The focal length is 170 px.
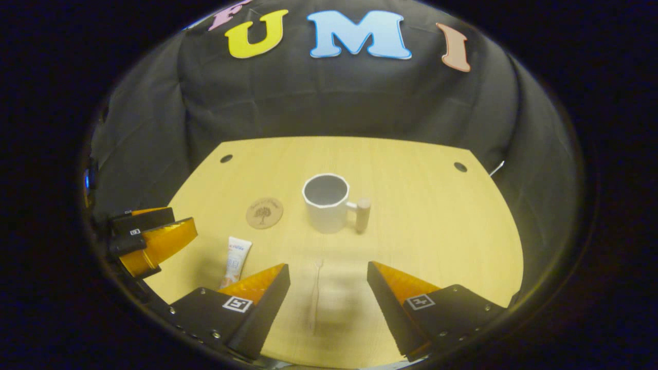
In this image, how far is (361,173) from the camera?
0.452 m

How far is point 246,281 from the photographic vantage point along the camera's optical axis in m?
0.100

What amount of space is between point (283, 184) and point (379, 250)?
30.4 cm

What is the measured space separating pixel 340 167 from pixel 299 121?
317 mm

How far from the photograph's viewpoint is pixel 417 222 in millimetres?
323

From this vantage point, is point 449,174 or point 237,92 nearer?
point 449,174

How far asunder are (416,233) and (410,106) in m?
0.520

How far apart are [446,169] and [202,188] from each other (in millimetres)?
828

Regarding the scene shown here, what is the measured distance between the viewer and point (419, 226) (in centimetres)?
31.6

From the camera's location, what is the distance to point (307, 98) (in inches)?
20.98

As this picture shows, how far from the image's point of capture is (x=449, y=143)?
584mm

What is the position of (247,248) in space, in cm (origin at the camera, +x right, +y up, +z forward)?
(-17.2, -14.1, 29.2)

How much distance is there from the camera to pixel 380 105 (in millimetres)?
518

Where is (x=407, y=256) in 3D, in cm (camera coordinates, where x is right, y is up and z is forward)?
(15.0, -14.8, 27.0)

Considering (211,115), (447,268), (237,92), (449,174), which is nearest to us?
(447,268)

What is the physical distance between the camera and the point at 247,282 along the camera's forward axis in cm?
9.8

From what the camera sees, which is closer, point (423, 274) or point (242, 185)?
point (423, 274)

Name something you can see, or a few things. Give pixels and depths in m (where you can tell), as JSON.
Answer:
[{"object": "white cup", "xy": [326, 204]}, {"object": "coaster", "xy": [264, 213], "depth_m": 0.364}, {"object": "desktop", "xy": [411, 205], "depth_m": 0.359}, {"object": "thin toothbrush", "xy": [315, 295], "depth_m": 0.229}]
